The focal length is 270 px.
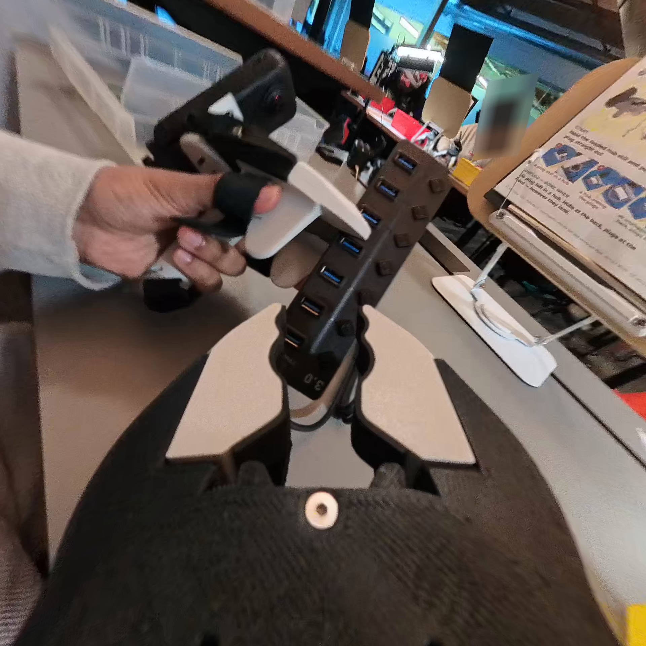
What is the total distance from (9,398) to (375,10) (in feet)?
23.65

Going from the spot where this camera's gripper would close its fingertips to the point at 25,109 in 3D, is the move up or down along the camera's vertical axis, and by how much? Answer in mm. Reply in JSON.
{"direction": "up", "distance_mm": 223}

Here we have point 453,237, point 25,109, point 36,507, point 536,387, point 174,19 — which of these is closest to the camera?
point 36,507

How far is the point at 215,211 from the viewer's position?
16.5 centimetres

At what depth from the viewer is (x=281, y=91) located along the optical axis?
0.21 metres

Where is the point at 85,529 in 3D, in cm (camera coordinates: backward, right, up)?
(-5.1, -4.4, -3.9)

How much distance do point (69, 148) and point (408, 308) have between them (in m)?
0.43

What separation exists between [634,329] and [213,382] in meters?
0.42

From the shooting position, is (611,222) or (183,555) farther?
(611,222)

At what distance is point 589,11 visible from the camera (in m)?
4.42

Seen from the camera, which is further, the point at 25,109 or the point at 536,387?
the point at 536,387

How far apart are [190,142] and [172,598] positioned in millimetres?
217

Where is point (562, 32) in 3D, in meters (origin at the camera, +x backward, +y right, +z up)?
(-4.694, 4.146, 5.026)

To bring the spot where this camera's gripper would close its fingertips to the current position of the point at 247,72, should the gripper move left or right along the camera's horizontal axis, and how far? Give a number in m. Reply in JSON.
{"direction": "left", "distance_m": 0.055}

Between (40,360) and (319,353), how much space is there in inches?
6.40

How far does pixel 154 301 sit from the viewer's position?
195mm

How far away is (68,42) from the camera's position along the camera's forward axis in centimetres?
32.4

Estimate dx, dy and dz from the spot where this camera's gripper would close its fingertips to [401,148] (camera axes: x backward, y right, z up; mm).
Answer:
(-25, 50, 103)

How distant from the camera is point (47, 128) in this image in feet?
0.95

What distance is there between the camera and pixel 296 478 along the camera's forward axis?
0.18 meters

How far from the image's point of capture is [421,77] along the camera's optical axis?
2356 millimetres

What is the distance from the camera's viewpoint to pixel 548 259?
1.092 feet

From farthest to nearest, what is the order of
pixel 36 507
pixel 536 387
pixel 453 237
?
pixel 453 237
pixel 536 387
pixel 36 507

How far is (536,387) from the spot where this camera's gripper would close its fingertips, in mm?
408

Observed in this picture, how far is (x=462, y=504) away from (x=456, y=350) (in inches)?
13.61

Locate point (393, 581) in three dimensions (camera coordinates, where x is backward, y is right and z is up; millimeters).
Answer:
(-42, 11, -40)

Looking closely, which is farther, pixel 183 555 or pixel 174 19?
pixel 174 19
